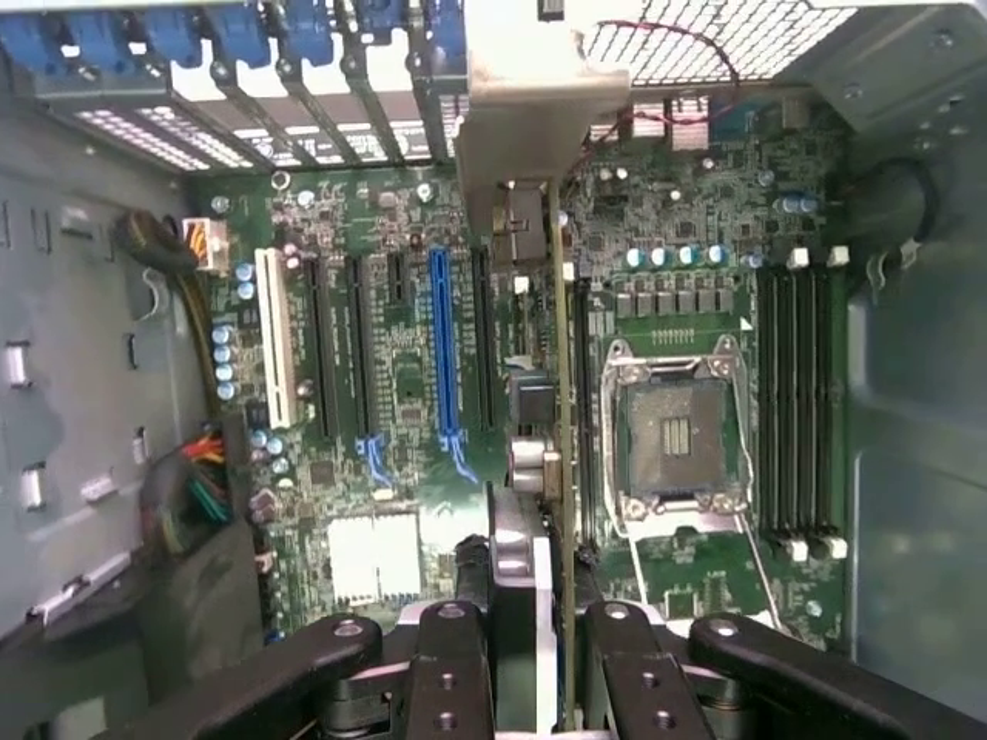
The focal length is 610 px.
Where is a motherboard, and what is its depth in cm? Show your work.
Position in the image: (375, 335)
Edges: (216, 375), (842, 375)
Span in pixels = 842 - 216 = 626 px
Real span ≈ 31.6 cm
Depth = focal length × real span / span in pixels = 610 × 31.6 / 626 = 30.8 cm
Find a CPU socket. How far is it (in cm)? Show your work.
Position in the image: (673, 412)
Edges: (672, 359), (680, 528)
Span in pixels = √((680 - 672)² + (528 - 359)²) = 169 px
Real span ≈ 8.6 cm
Depth = focal length × real span / span in pixels = 610 × 8.6 / 169 = 31.0 cm
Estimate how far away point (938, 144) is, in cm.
24.2
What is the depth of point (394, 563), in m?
0.31
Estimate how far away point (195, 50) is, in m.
0.18
